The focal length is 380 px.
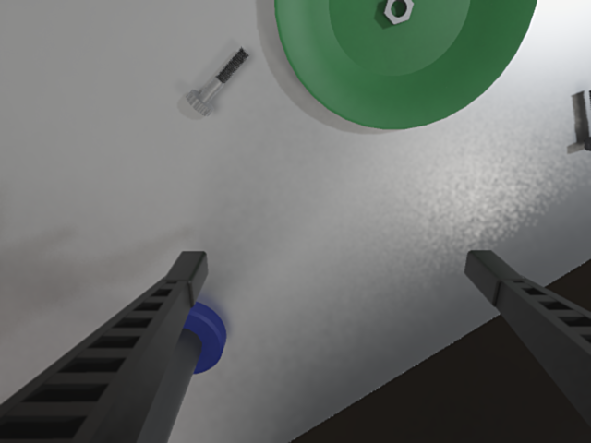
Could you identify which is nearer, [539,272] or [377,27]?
[377,27]

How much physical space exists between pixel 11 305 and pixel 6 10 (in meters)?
0.303

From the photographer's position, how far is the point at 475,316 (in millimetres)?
408

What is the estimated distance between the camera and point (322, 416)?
1.553ft

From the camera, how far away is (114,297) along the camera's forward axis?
0.422m

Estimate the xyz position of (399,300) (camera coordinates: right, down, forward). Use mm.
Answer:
(110, 84, 405)

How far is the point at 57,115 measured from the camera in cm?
35.0

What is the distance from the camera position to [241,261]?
0.397 metres

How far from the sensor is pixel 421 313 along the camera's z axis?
1.345 ft

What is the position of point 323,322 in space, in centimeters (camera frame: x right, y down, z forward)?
(3.1, 11.1, 42.1)

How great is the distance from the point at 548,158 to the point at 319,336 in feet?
0.937

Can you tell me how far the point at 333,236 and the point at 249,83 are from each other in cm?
16.3

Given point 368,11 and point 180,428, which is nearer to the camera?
point 368,11

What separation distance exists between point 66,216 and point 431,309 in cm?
38.9

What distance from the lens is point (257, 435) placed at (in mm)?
491

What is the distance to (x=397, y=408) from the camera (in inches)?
26.62

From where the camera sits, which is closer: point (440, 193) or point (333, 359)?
point (440, 193)
